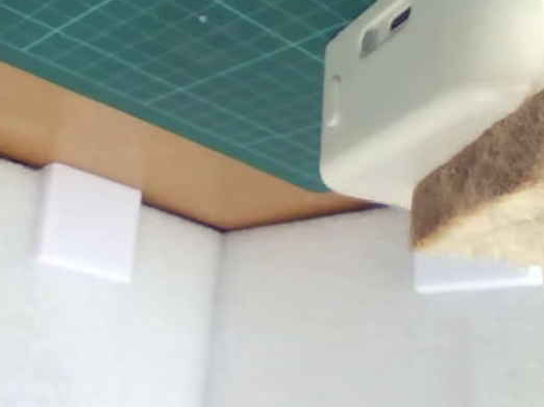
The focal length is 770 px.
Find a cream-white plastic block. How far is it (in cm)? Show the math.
Location: (90, 203)
Edge pixels: (81, 273), (93, 173)
Size in pixels = √((93 − 81)² + (273 − 173)²) = 101 px
Physical size ≈ 6.8 cm
Distance = focal length × physical size ÷ size in pixels = 770 × 6.8 ÷ 101 = 51.8 cm
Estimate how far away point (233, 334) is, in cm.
57.2
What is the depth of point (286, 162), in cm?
45.6
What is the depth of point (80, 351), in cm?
51.6
